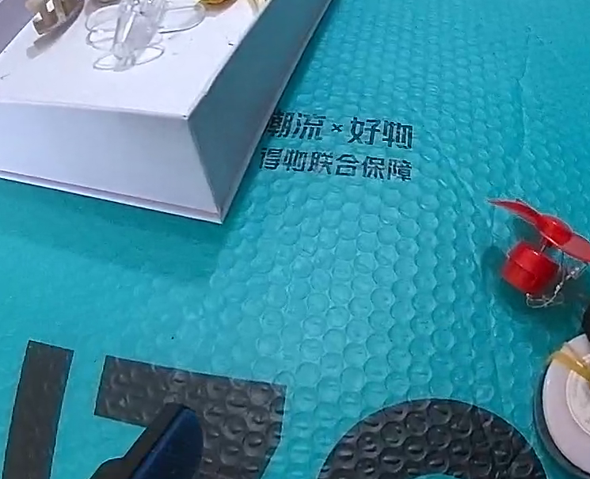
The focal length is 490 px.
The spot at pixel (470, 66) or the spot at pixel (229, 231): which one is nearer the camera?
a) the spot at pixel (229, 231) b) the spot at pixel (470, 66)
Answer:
a
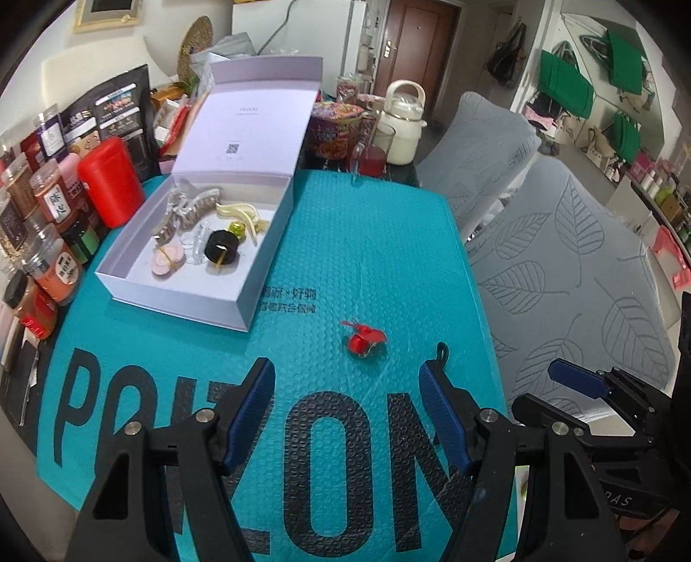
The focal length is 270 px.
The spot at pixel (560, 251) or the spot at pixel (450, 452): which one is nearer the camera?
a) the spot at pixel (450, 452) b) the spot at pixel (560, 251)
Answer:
a
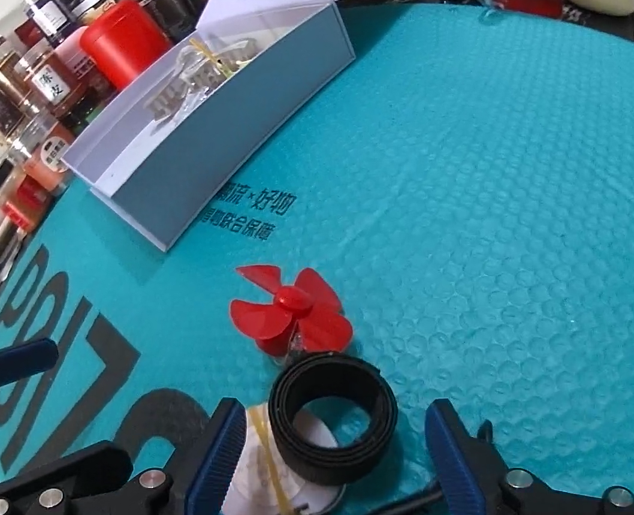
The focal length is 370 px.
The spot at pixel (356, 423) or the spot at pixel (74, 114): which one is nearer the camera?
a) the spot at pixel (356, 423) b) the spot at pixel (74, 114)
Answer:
a
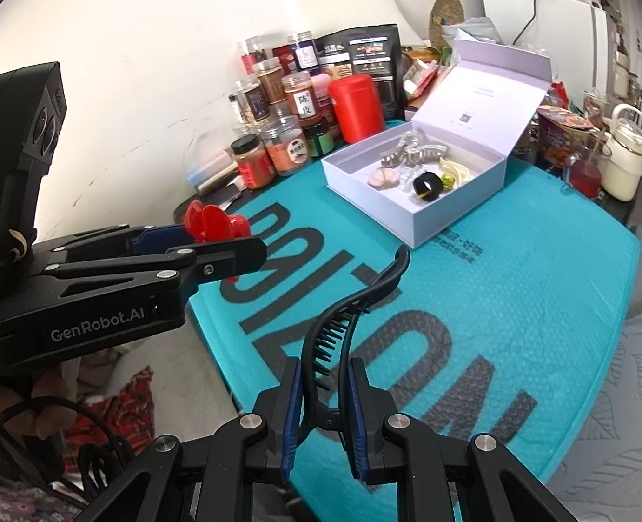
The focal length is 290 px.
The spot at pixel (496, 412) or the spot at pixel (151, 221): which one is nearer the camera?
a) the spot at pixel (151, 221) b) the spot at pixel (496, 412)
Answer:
b
